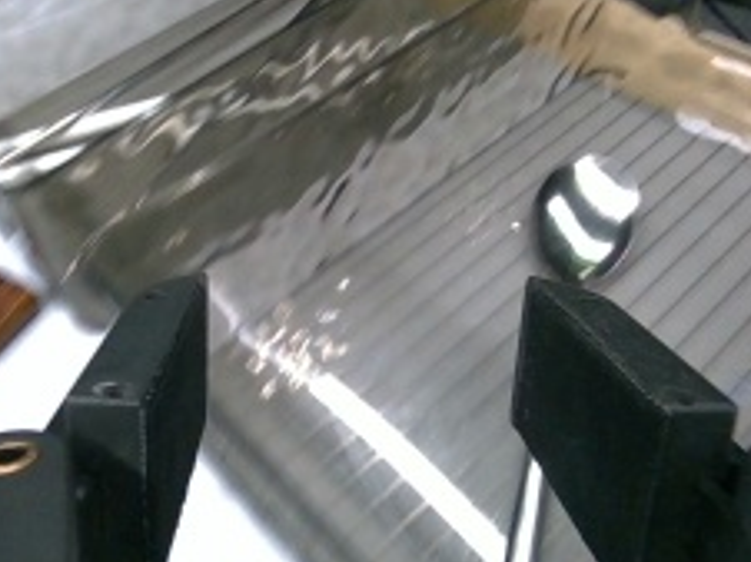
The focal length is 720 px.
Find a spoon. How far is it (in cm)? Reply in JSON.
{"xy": [589, 197], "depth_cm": 24.9}
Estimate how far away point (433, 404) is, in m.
0.23
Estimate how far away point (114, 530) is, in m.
0.07
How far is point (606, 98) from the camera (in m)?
0.32
